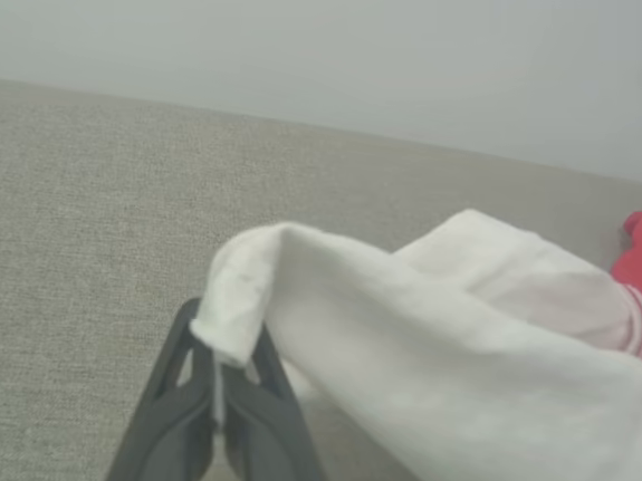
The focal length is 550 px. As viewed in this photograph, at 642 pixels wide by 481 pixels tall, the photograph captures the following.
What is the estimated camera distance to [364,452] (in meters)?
0.194

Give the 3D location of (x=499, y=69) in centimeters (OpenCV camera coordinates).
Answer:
(19.4, -18.9, 65.1)

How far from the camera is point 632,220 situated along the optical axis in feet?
1.317

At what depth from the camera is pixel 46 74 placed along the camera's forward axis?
545 millimetres

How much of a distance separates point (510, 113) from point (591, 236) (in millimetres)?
332

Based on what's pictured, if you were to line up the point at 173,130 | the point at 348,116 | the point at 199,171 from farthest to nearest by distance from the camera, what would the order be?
1. the point at 348,116
2. the point at 173,130
3. the point at 199,171

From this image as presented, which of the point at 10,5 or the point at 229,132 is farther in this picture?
the point at 10,5

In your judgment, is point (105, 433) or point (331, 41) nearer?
point (105, 433)

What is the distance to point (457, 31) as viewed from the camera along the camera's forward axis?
24.24 inches

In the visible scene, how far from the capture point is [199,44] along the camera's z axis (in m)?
0.565

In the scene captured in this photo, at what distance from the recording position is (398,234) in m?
0.318

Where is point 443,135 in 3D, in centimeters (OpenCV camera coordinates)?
(14.1, -12.4, 68.2)

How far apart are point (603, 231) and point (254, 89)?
0.370m

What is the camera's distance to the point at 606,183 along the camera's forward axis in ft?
1.658

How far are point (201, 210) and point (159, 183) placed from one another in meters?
0.035

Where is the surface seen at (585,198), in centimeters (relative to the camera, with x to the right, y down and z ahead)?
(20.0, -3.2, 45.2)

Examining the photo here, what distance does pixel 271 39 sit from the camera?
579mm

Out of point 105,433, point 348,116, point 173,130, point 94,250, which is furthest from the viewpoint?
point 348,116

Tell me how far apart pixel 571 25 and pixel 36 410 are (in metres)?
0.659

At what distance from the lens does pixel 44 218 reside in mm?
246

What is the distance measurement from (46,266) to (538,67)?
0.602m

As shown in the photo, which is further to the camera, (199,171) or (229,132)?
(229,132)

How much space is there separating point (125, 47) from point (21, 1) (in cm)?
10.6
